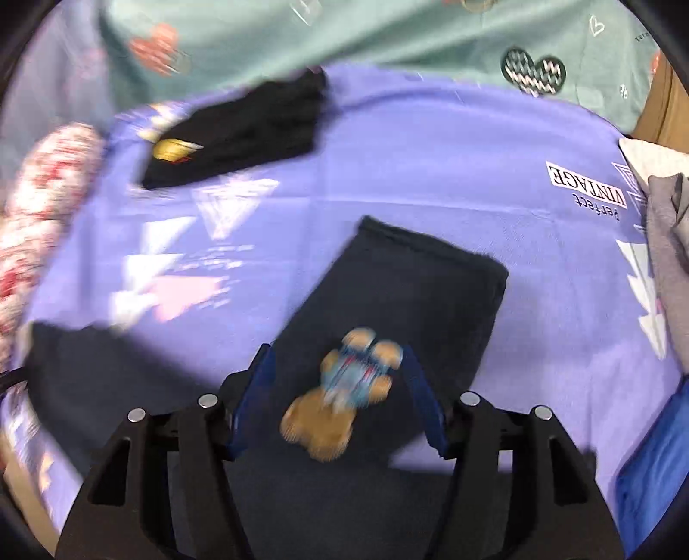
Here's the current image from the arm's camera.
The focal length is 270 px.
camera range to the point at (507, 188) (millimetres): 210
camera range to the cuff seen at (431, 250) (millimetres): 180
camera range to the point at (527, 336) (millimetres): 149
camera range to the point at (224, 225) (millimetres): 237
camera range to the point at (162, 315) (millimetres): 200
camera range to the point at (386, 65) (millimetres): 313
